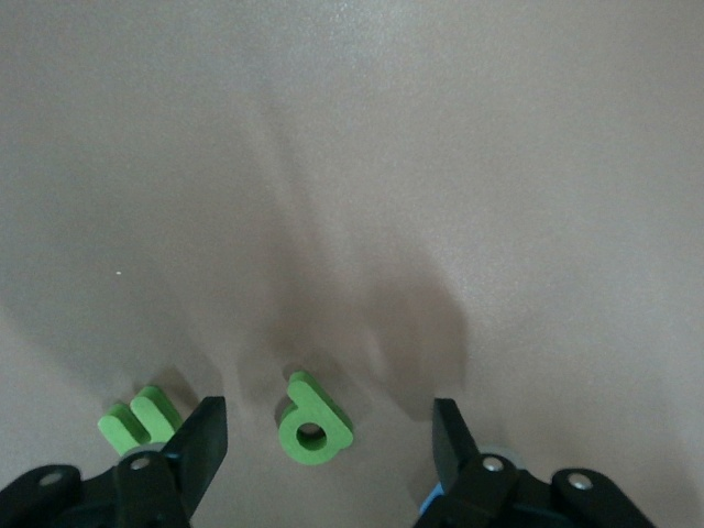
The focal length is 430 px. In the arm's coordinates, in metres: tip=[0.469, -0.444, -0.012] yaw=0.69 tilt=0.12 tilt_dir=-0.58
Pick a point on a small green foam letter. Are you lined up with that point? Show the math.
Small green foam letter: at (312, 424)
Spot straight below the gripper: (328, 429)
Error right in the picture ≈ -0.006 m
Error up in the picture ≈ 0.005 m
Picture right, in the arm's axes = (cos(yaw), sin(yaw)) = (cos(0.69), sin(0.69)) = (0.771, 0.637)
Picture up, in the arm's axes = (-sin(yaw), cos(yaw)) = (-0.637, 0.771)
Move = error right × picture right + error up × picture up = -0.006 × (0.771, 0.637) + 0.005 × (-0.637, 0.771) = (-0.008, 0.000) m
Target = tip + move = (0.469, -0.444) + (-0.008, 0.000) = (0.461, -0.444) m
Distance to move = √((-0.008)² + 0.000²) = 0.008 m
Lined up (within 0.02 m)? 0.008 < 0.02, so yes
